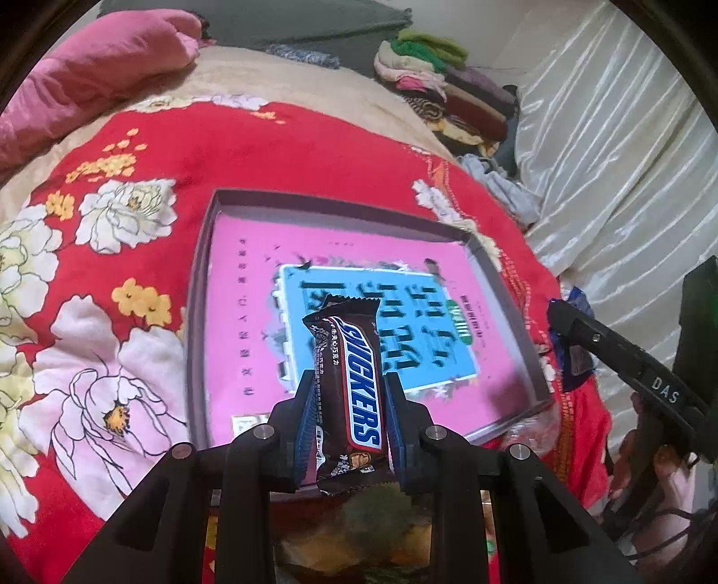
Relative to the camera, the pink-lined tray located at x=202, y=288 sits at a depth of 166 mm.
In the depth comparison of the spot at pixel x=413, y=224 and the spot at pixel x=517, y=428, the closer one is the spot at pixel x=517, y=428.
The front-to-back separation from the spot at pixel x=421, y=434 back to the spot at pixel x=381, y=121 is 556 mm.
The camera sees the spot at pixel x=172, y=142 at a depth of 243 mm.
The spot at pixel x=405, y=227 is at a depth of 293 mm.
